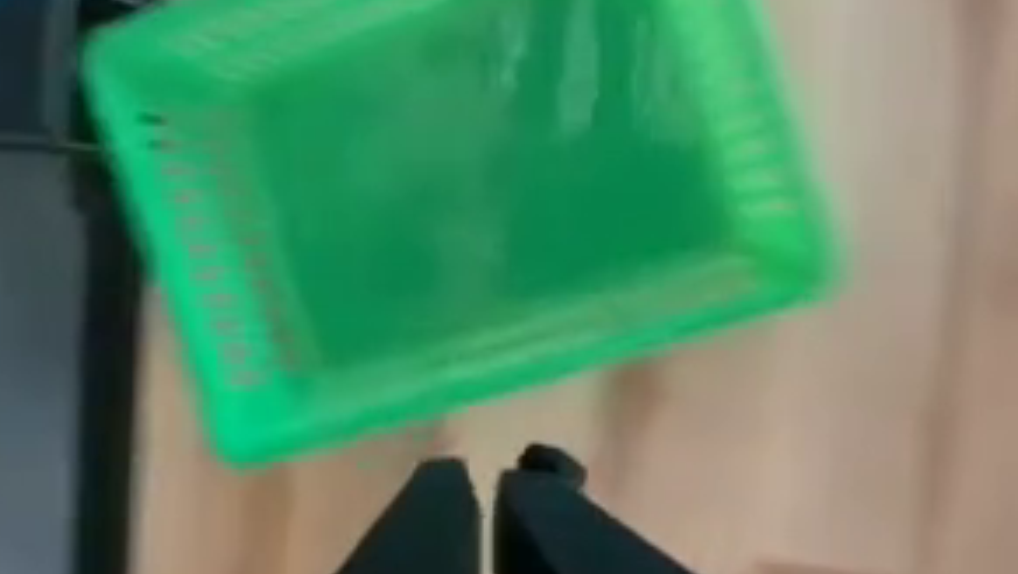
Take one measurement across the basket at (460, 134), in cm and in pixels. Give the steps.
Actual size ~ 15.5 cm
Opposite edges: (142, 249), (768, 38)
Size in the image = sqrt((768 - 142)**2 + (249 - 38)**2) = 661 px
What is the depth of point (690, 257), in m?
0.298
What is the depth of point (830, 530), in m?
0.299
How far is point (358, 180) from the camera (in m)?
0.321
